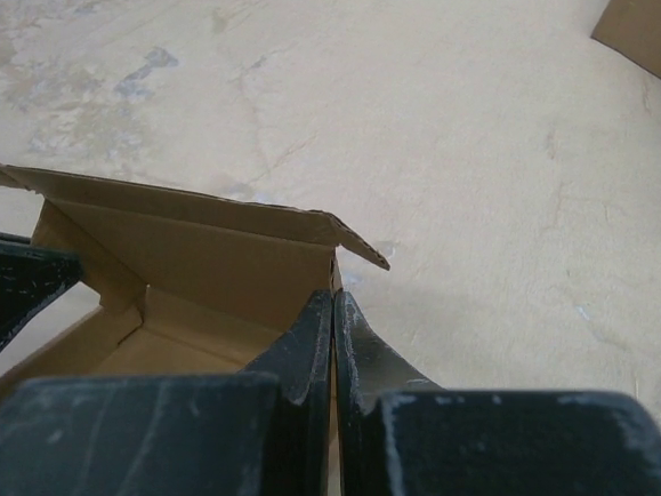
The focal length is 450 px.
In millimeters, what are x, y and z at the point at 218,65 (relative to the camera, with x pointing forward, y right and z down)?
(351, -87, -142)

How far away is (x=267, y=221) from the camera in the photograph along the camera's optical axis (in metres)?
0.140

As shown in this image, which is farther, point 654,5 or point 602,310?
point 654,5

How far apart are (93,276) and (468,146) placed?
23.1 cm

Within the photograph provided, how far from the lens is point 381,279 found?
0.251 m

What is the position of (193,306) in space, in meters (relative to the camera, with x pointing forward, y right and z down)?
(0.232, -0.070, 0.030)

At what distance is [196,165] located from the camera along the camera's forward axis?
302 mm

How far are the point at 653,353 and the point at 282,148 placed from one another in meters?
0.244

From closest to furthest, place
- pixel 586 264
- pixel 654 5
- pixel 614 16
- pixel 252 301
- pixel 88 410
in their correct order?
1. pixel 88 410
2. pixel 252 301
3. pixel 586 264
4. pixel 654 5
5. pixel 614 16

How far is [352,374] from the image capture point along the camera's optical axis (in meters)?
0.080

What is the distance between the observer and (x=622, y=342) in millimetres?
225

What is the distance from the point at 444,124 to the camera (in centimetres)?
30.4

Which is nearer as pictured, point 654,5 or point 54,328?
point 54,328

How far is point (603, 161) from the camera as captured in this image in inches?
11.02

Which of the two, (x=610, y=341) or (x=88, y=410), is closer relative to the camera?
(x=88, y=410)

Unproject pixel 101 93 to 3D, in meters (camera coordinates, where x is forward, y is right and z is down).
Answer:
(0.345, -0.177, -0.119)

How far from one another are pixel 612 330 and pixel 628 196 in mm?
90

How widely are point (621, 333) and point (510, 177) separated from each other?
0.109m

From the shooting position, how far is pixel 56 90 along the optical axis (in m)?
0.350

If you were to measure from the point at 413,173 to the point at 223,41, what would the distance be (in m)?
0.201

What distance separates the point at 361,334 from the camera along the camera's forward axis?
10.4 centimetres

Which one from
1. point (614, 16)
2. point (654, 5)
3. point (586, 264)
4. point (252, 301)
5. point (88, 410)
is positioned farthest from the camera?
point (614, 16)

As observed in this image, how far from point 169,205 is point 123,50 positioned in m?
0.285
